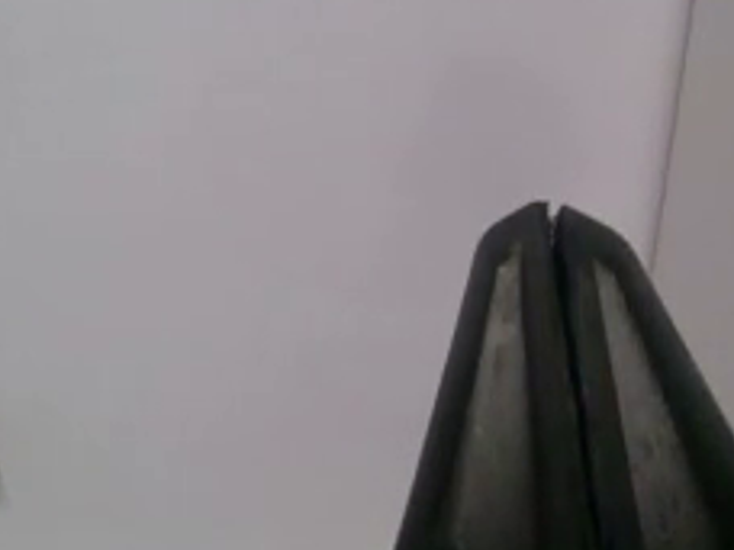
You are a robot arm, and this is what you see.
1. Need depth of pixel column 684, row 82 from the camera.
0.688 m.
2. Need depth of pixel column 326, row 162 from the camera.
0.756 m.
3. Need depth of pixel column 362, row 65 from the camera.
0.711 m.
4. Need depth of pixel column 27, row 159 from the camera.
0.761 m.
